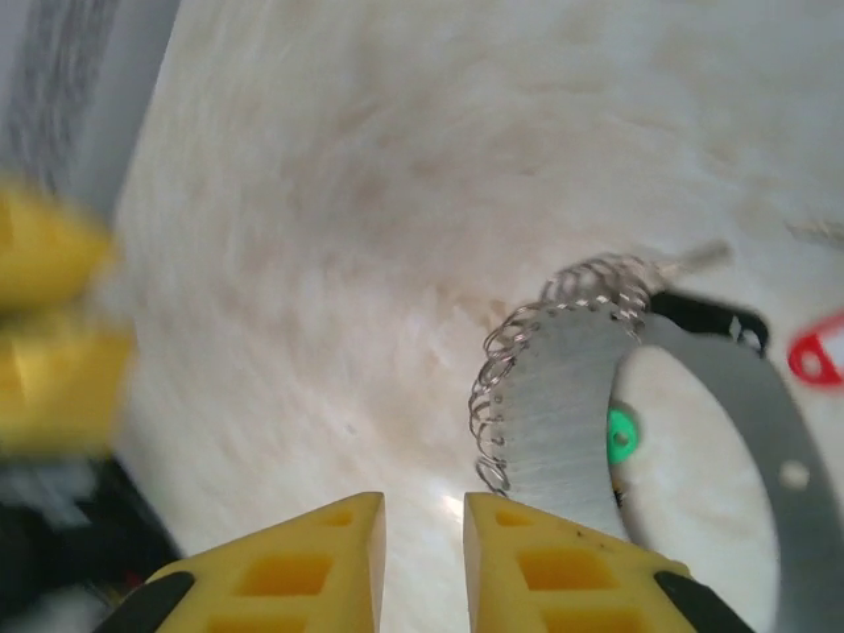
The left/right gap between the gripper fingers and the green tag located at x=617, y=433 measures 82 mm to the right.
For the fingertips to be even with the green tag located at x=617, y=433, the arm must advance 107 mm.
